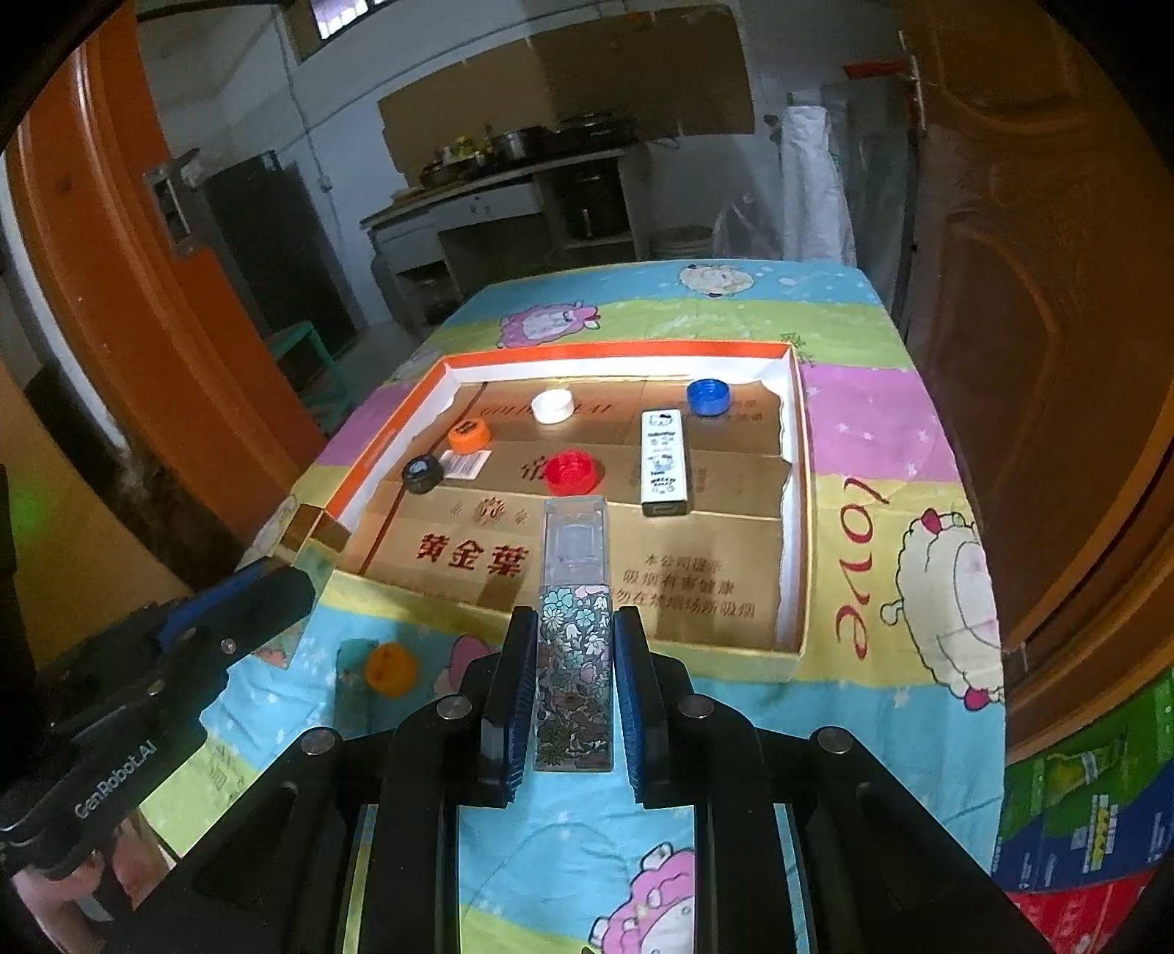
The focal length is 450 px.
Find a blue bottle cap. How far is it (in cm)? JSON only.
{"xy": [706, 395], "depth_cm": 29.0}
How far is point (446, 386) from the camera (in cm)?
39.5
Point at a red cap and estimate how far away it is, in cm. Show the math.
Pixel: (572, 475)
Endpoints: (546, 482), (596, 465)
Size in pixels = sqrt((596 - 546)**2 + (482 - 465)**2) = 53 px
Actual size ~ 3.2 cm
Distance = focal length * actual size / size in pixels = 450 * 3.2 / 53 = 27.2 cm
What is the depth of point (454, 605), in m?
0.204
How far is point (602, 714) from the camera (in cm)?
10.6
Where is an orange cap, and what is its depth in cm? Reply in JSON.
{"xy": [389, 671], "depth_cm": 21.4}
